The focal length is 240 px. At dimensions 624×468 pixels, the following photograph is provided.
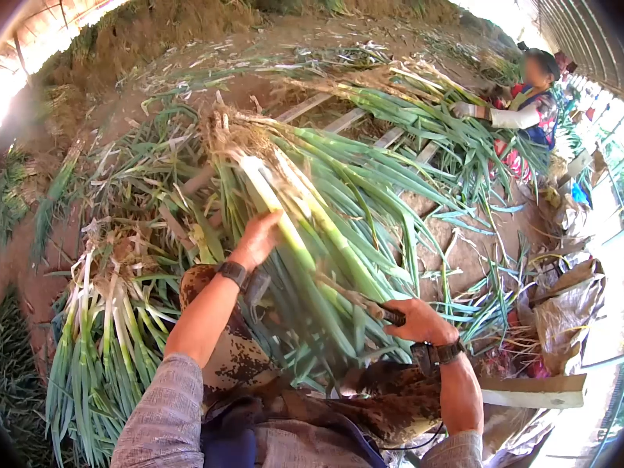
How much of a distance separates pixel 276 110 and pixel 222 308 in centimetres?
127.6

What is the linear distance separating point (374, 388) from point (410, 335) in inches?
11.75

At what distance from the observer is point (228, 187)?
2.167 ft

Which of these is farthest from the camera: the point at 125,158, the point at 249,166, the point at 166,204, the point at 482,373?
the point at 125,158

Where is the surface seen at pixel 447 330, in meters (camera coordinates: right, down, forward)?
(0.245, 0.173, 0.356)

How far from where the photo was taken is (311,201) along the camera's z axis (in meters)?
0.582

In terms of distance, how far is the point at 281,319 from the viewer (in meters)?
0.594

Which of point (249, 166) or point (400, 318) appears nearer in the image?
point (400, 318)

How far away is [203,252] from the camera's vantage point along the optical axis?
60.8 centimetres

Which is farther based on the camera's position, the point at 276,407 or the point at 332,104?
the point at 332,104

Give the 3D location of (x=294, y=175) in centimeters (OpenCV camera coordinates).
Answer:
(-4.3, -14.7, 59.1)

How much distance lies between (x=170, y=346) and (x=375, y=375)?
0.559m

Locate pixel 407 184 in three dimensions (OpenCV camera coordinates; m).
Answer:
(0.318, -0.166, 0.746)

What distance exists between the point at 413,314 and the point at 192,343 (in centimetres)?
38.5

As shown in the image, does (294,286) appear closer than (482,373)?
Yes

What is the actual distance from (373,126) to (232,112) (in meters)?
0.872

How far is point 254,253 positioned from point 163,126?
130.1 centimetres

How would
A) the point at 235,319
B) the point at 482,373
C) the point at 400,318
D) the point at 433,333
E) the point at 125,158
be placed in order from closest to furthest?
the point at 433,333 < the point at 400,318 < the point at 235,319 < the point at 482,373 < the point at 125,158

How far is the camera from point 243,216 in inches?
25.01

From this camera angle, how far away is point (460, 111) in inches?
33.79

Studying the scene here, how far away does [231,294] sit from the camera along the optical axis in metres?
0.420

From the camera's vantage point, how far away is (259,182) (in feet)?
1.741

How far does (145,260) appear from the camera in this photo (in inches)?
30.06
